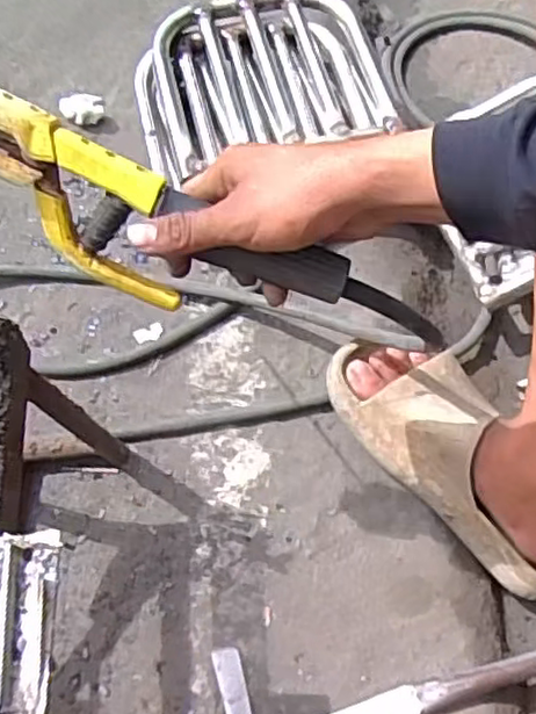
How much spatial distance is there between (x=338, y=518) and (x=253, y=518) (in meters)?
0.080

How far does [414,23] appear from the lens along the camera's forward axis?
108.2 cm

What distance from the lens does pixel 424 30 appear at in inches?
42.20

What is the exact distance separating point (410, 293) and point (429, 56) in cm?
41.6

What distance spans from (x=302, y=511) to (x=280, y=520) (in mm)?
23

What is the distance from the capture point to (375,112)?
0.853 m

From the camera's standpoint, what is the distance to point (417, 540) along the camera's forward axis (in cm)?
70.4

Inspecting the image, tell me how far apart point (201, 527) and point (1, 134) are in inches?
15.90

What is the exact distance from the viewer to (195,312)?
818mm

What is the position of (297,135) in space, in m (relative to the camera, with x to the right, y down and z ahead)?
(0.031, -0.231, 0.793)

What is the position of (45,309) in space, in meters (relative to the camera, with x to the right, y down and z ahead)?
(-0.241, -0.052, 0.834)

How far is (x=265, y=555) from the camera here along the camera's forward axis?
69.8 cm

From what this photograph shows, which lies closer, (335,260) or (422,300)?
(335,260)

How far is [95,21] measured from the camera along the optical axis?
3.412ft

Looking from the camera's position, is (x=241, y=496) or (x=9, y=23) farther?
(x=9, y=23)

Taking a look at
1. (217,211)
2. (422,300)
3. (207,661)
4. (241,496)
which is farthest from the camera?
(422,300)

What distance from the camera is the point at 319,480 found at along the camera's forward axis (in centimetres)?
73.5

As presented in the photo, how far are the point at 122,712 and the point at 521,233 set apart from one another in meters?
0.512

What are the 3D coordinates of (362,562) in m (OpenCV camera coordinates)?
(0.087, 0.188, 0.696)

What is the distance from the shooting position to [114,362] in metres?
0.783

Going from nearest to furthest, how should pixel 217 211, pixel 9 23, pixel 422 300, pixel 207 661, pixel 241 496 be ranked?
pixel 217 211, pixel 207 661, pixel 241 496, pixel 422 300, pixel 9 23

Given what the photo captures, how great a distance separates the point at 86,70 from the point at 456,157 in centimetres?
75.0

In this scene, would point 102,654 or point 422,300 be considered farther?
point 422,300
